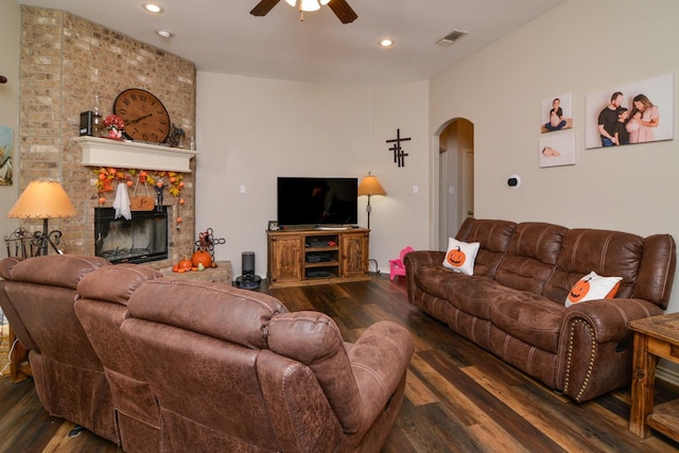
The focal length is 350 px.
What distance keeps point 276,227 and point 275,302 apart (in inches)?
158

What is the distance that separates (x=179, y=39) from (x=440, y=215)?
15.2 ft

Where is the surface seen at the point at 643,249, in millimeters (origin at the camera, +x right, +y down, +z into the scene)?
(2030, 156, 2330)

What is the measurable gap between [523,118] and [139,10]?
388 centimetres

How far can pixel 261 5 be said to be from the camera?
8.24ft

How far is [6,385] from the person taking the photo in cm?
220

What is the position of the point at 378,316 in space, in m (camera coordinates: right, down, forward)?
(0.40, 0.93, 3.58)

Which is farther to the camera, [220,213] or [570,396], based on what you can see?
[220,213]

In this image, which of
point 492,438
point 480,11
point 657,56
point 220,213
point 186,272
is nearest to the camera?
point 492,438

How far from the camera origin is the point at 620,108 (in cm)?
264

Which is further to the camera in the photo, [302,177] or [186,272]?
[302,177]

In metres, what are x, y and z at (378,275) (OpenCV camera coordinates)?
(0.60, 0.76, 5.43)

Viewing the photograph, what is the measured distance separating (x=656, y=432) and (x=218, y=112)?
5291 mm

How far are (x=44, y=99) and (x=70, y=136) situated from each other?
0.37 metres

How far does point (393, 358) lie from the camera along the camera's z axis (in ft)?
4.74

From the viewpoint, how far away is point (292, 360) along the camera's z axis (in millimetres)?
921

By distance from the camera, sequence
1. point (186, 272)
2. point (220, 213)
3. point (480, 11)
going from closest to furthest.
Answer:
1. point (480, 11)
2. point (186, 272)
3. point (220, 213)

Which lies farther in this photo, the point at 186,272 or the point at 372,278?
the point at 372,278

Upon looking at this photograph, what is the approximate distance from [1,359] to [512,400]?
3429 millimetres

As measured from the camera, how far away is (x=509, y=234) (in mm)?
3414

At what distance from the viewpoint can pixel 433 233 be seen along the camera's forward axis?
5.23 m

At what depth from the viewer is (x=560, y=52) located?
313 centimetres

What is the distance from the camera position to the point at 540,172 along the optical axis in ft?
11.2
